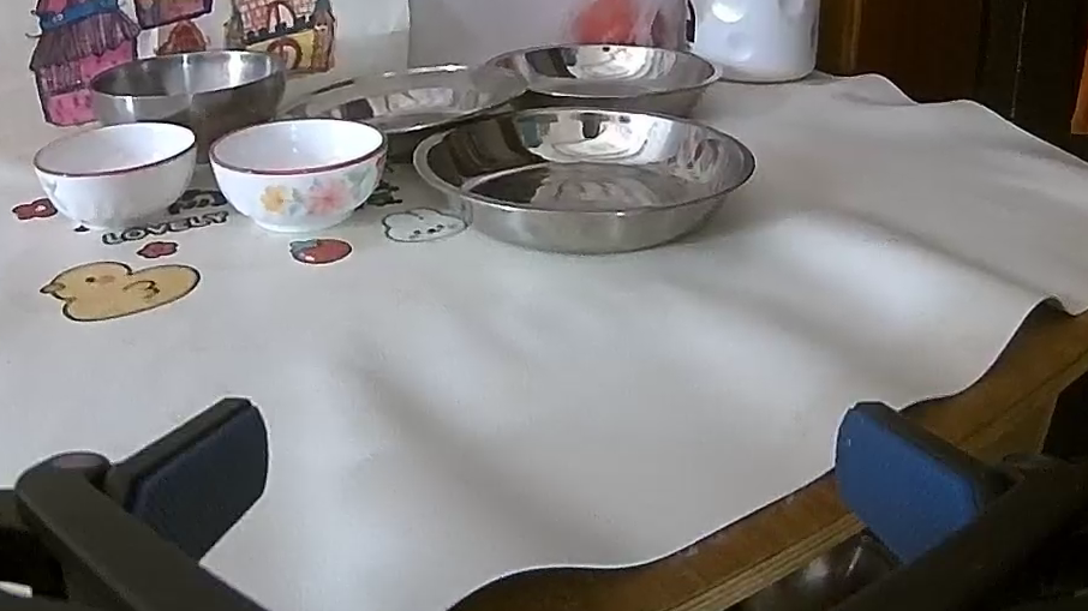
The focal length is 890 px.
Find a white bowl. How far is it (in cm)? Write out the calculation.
Pixel: (285, 196)
Edge pixels: (215, 176), (380, 176)
Size in pixels = 380 - 215 = 165 px
Real size ≈ 7.8 cm
Distance from the camera = focal length · real size / size in pixels = 890 · 7.8 / 165 = 42.1 cm
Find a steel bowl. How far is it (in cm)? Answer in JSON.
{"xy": [557, 179], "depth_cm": 45.5}
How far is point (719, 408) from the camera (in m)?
0.28
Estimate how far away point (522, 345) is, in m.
0.32
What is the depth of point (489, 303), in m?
0.35
